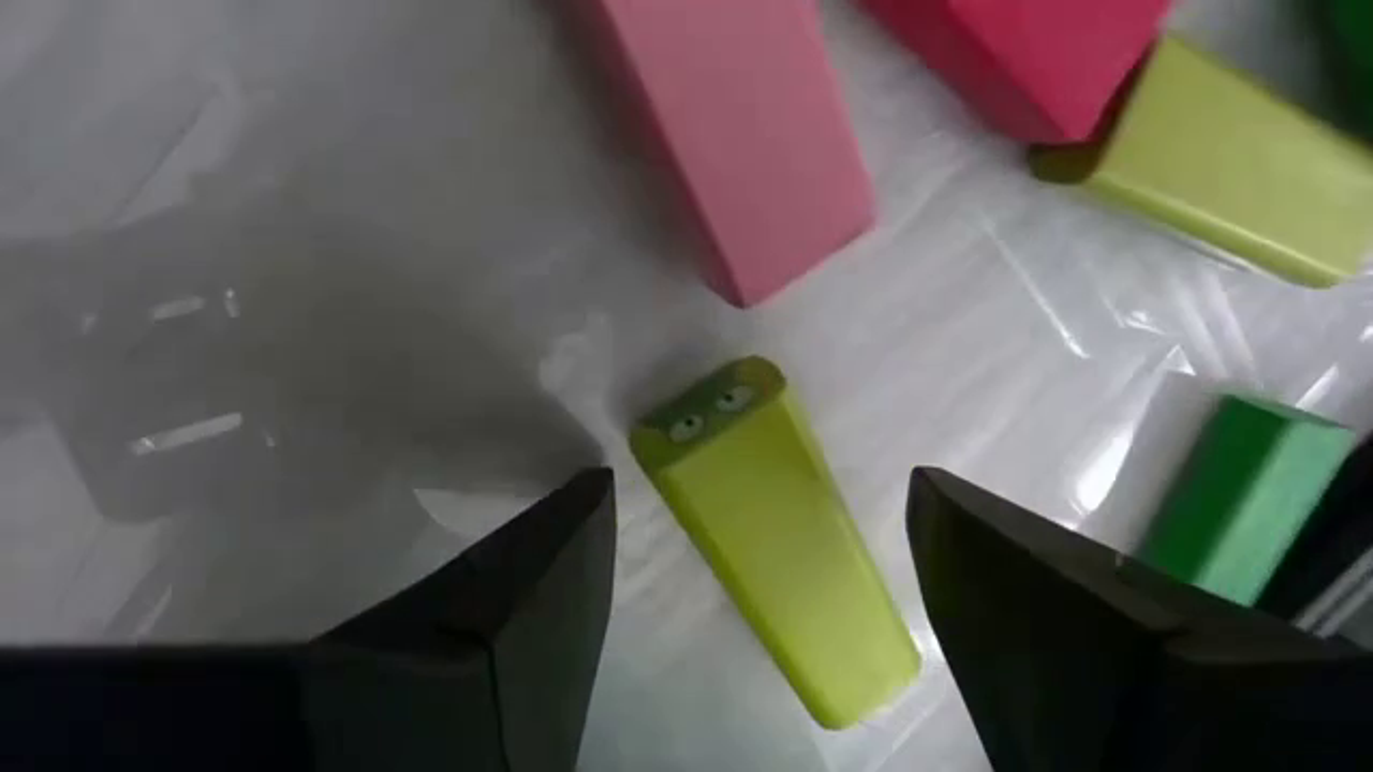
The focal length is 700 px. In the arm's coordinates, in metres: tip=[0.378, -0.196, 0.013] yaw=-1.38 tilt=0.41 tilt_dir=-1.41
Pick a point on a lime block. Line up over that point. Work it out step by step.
Lime block: pixel (777, 565)
Spot straight below the gripper: (750, 505)
Offset right in the picture ≈ 0.005 m
Offset up in the picture ≈ -0.012 m
Picture right, in the arm's axes = (cos(yaw), sin(yaw)) = (cos(-1.38), sin(-1.38)) = (0.190, -0.982)
Picture up, in the arm's axes = (-sin(yaw), cos(yaw)) = (0.982, 0.190)
Move = offset right * picture right + offset up * picture up = 0.005 * (0.190, -0.982) + (-0.012) * (0.982, 0.190) = (-0.011, -0.007) m
Goal = tip + move = (0.378, -0.196) + (-0.011, -0.007) = (0.367, -0.203) m
Length of the move = sqrt((-0.011)^2 + (-0.007)^2) = 0.013 m
Lined up to begin with (within 0.02 m)? 0.013 < 0.02, so yes
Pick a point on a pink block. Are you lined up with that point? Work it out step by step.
Pink block: pixel (730, 119)
Spot straight below the gripper: (750, 505)
Offset right in the picture ≈ -0.006 m
Offset up in the picture ≈ 0.056 m
Picture right, in the arm's axes = (cos(yaw), sin(yaw)) = (cos(-1.38), sin(-1.38)) = (0.190, -0.982)
Picture up, in the arm's axes = (-sin(yaw), cos(yaw)) = (0.982, 0.190)
Move = offset right * picture right + offset up * picture up = -0.006 * (0.190, -0.982) + 0.056 * (0.982, 0.190) = (0.054, 0.017) m
Goal = tip + move = (0.378, -0.196) + (0.054, 0.017) = (0.432, -0.179) m
Length of the move = sqrt(0.054^2 + 0.017^2) = 0.057 m
Lined up (within 0.02 m)? 0.057 >= 0.02, so no
